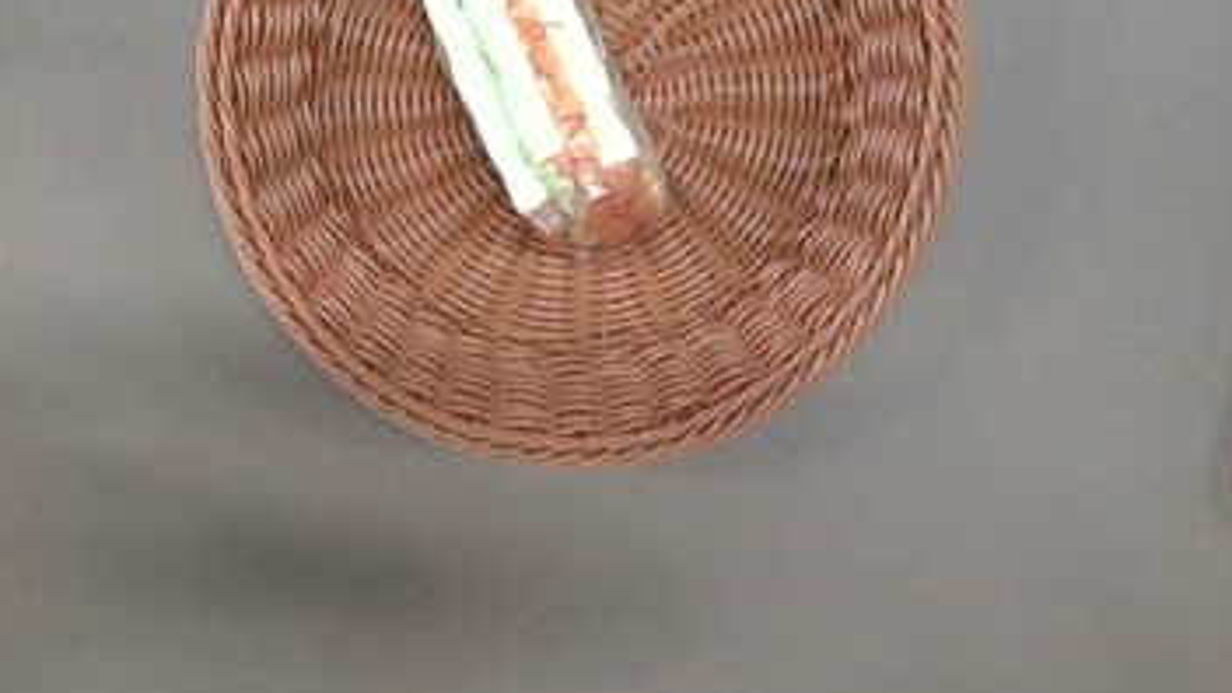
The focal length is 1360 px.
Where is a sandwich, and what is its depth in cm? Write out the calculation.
Pixel: (540, 61)
Endpoints: (460, 100), (599, 35)
Size in pixels = √((599 - 460)² + (100 - 35)²) = 153 px
Real size ≈ 5.3 cm
Depth = focal length × real size / size in pixels = 1360 × 5.3 / 153 = 47.1 cm
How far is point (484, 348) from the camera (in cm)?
58.2
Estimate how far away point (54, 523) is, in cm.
63.8
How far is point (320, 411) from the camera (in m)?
0.617
